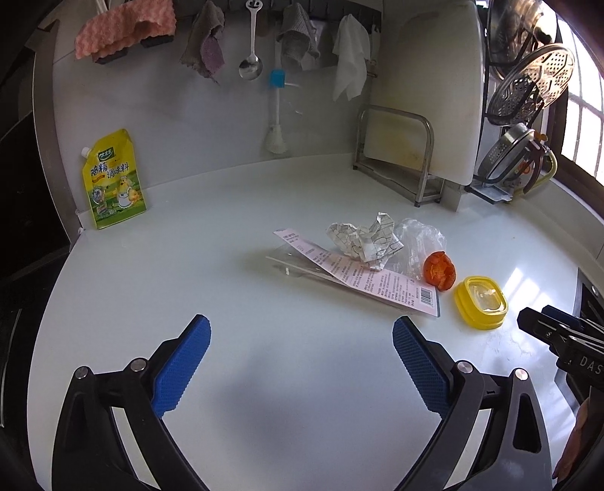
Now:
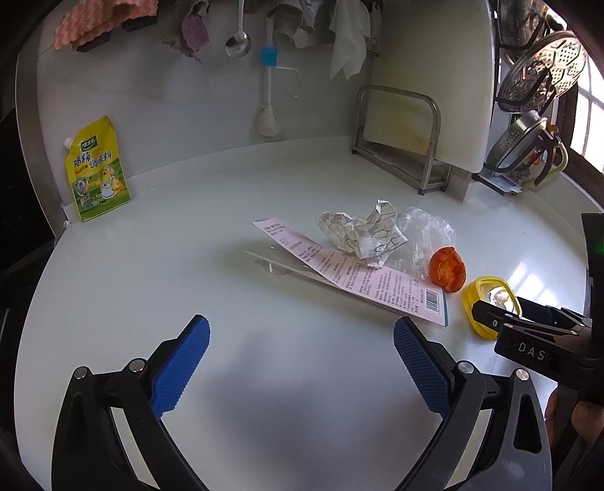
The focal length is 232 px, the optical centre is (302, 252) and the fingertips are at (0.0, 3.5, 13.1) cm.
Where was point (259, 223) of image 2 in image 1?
[279, 232]
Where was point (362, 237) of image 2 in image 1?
[366, 243]
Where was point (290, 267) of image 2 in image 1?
[306, 269]
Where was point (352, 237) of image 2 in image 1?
[357, 244]
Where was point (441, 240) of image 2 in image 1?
[433, 245]
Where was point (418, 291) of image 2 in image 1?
[413, 289]
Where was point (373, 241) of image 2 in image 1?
[375, 247]
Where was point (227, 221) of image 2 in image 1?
[245, 231]
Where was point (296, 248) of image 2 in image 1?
[310, 253]
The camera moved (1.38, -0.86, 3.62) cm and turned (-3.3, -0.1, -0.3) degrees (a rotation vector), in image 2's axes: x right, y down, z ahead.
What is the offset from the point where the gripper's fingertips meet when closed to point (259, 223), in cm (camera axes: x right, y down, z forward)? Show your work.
Match in image 1: (279, 232)
Lens distortion: small
Without the rotation = (279, 232) rotated by (3.3, 0.1, 0.3) degrees = (279, 218)
Disparity in x = 279 - 259 = 20 px
Pixels from centre = 279 - 302 = -23 px
Depth = (focal length × move right - pixels from centre × move ahead) / disparity = (232 × 1.38 - (-23) × 3.62) / 20 = (320.16 - (-83.26)) / 20 = 403.42 / 20 = 20.2 cm
Right of the camera = (x - centre x) × depth / focal length = (259 - 302) × 20.2 / 232 = -3.7 cm
Down from the camera = (y - centre y) × depth / focal length = (223 - 252) × 20.2 / 232 = -2.5 cm
From the fingertips = (right, down, depth) - fingertips = (-3.7, -2.5, 20.2) - (0.0, 3.5, 13.1) = (-3.7, -6.0, 7.1) cm
Would the fingertips close on that exact spot? no
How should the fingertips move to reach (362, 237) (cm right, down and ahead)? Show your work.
Match in image 1: (366, 243)
Lens distortion: small
Without the rotation = (366, 243) rotated by (3.3, 0.1, 0.3) degrees = (367, 230)
Disparity in y = 230 - 237 = -7 px, too small to triangulate
Depth by eye ≈ 18.2 cm
Right of the camera ≈ 4.9 cm
Down from the camera ≈ -1.3 cm
From the fingertips = (right, down, depth) - fingertips = (4.9, -1.3, 18.2) - (0.0, 3.5, 13.1) = (4.9, -4.8, 5.1) cm
Would the fingertips close on that exact spot? no
